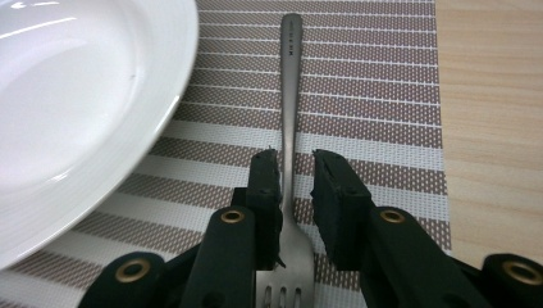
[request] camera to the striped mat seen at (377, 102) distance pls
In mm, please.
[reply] 145 mm.
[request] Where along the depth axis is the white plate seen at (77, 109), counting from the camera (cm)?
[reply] 16.0 cm.
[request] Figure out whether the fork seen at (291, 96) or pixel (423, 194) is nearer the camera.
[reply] Pixel (423, 194).
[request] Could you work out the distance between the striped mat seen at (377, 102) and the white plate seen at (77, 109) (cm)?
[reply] 16.8 cm.
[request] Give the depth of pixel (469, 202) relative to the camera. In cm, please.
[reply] 11.8 cm.
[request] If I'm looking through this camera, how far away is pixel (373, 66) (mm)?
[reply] 155 mm.
